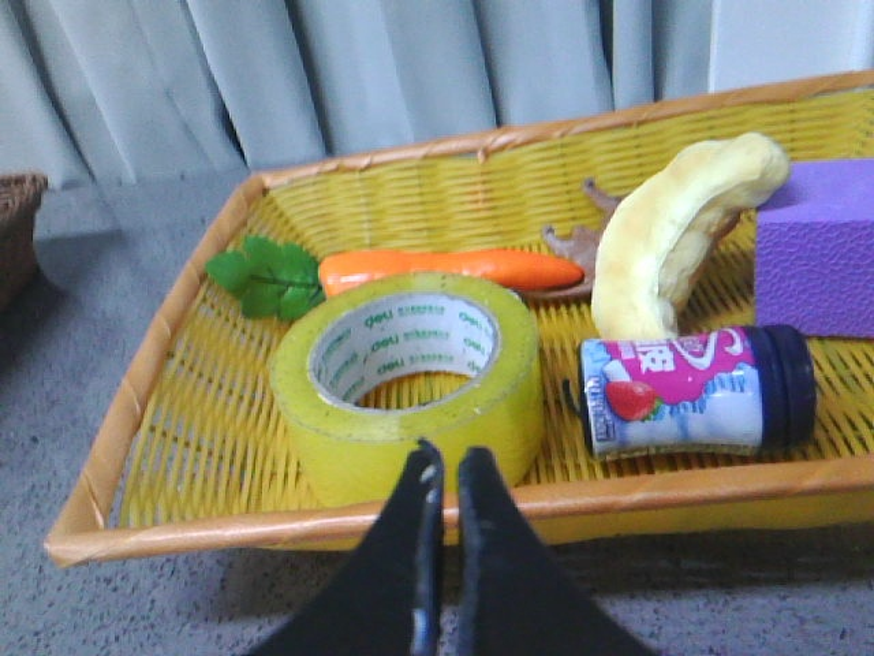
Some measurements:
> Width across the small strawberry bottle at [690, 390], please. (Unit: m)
roughly 0.043m
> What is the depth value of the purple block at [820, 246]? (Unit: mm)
roughly 284mm
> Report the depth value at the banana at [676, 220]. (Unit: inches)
roughly 12.0in
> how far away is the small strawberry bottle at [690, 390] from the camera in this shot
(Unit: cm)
roughly 23.9cm
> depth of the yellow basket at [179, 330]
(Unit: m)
roughly 0.305m
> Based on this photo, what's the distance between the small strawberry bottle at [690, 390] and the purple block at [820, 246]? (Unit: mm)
roughly 100mm
